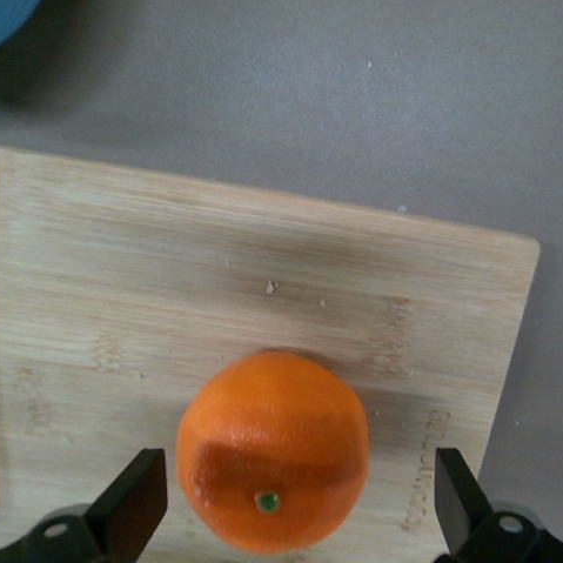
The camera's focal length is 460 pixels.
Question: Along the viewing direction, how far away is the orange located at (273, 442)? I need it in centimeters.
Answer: roughly 15.2 cm

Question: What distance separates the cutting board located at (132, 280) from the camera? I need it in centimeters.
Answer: roughly 19.7 cm

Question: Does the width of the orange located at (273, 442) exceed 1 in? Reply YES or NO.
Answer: YES

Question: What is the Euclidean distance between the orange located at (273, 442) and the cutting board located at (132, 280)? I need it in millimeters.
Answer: roughly 97 mm

